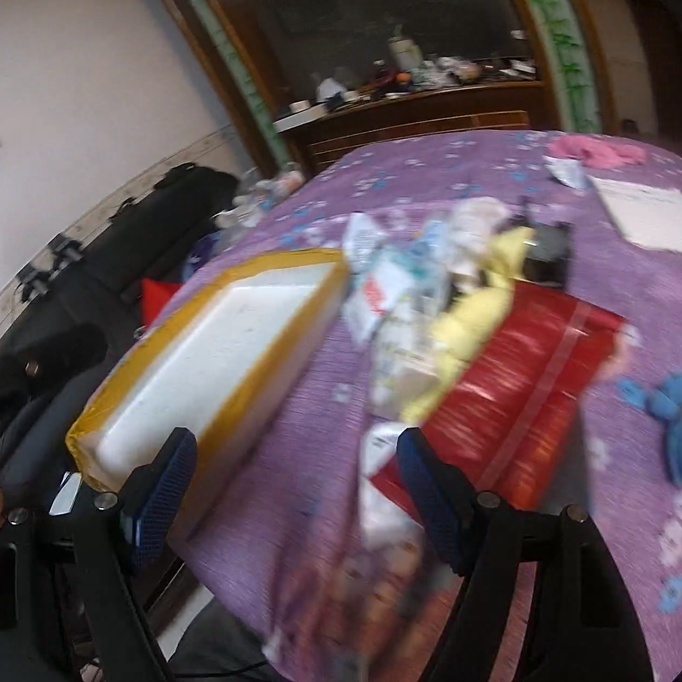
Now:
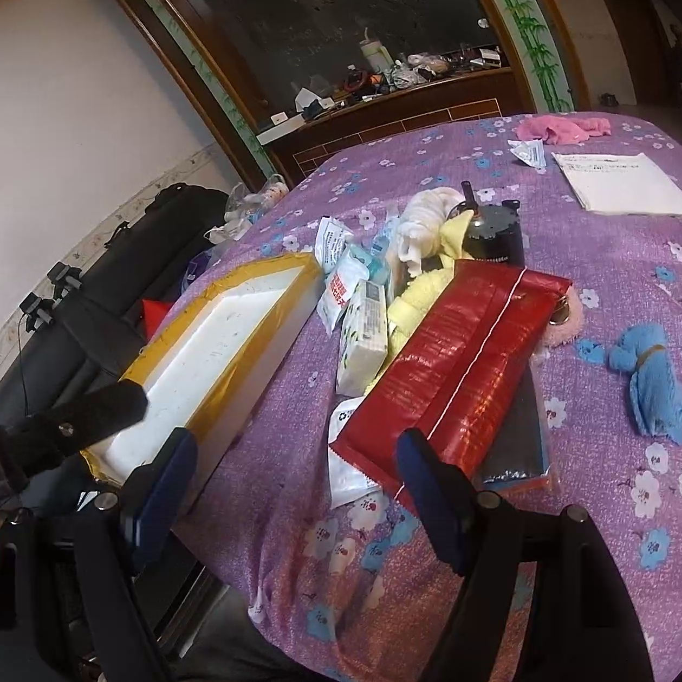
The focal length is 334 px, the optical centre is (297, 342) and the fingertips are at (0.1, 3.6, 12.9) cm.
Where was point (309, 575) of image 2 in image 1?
[335, 617]
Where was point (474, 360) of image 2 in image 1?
[536, 397]
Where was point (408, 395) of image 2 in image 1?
[465, 431]
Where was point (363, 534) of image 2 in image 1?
[400, 578]
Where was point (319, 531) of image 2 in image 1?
[349, 570]
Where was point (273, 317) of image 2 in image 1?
[300, 318]
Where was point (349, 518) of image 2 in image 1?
[386, 560]
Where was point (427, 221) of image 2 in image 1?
[484, 234]
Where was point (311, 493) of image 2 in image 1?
[341, 527]
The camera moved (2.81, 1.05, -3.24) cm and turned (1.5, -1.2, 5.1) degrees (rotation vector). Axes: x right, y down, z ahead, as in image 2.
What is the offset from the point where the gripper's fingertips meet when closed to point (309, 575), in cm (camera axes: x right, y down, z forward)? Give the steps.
Match in image 1: (335, 617)
Lens distortion: too large to triangulate
Depth ≈ 15.2 cm
Right of the camera ≈ 0.6 cm
Down from the camera ≈ 12.9 cm
Offset = (right, down, depth) - fingertips = (0.6, 12.9, 15.2) - (0.1, 3.6, 12.9) = (0.5, 9.3, 2.3) cm
Would closing now pinch that exact spot? no
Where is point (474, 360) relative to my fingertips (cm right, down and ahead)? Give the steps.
Match in image 1: (536, 397)
Lens distortion: too large to triangulate
Depth ≈ 16.1 cm
Right of the camera ≈ 9.5 cm
Down from the camera ≈ 1.0 cm
Offset = (right, down, depth) - fingertips = (9.5, 1.0, 16.1) - (0.1, 3.6, 12.9) = (9.4, -2.6, 3.2) cm
Would closing now pinch that exact spot? no
